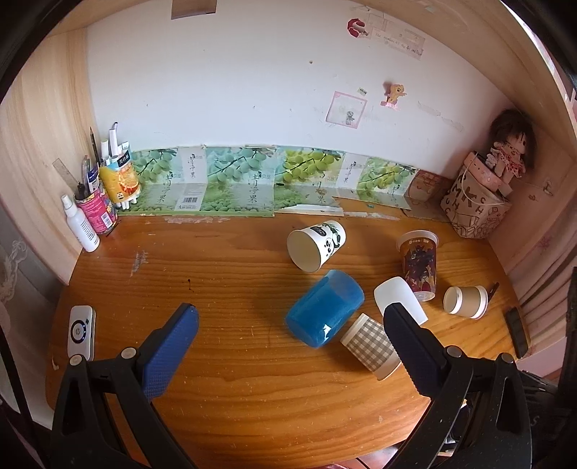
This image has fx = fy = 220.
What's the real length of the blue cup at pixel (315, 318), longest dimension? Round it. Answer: Approximately 11 cm.
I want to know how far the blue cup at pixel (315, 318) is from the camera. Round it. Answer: Approximately 26 cm.
